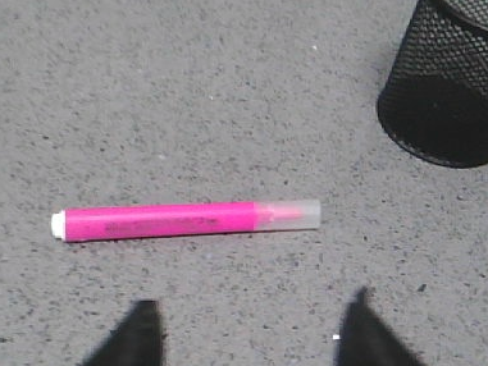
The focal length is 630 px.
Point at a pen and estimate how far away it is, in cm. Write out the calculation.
Position in the image: (149, 220)
Edges: (51, 226), (318, 212)
Size in pixels = sqrt((318 - 51)^2 + (226 - 212)^2) = 267 px
True size: about 13.2 cm
Depth = focal length * true size / size in pixels = 630 * 13.2 / 267 = 31.1 cm
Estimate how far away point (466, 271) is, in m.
0.326
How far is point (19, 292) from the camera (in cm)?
28.6
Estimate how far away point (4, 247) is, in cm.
30.0
